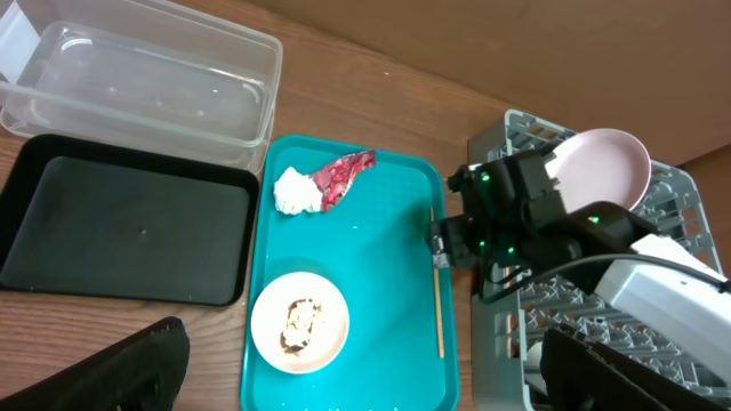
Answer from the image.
how far sideways is the white bowl at x=298, y=285 from the tool tip
Answer in a sentence.
Seen from the wrist camera, the white bowl at x=298, y=285 is offset from the fingertips by 90 mm left.

fingertips to the white bowl at x=298, y=285, forward component along the gripper's pointing direction only? Answer in a sentence.
Only counting the approach direction, the white bowl at x=298, y=285 is forward of the fingertip plane by 323 mm.

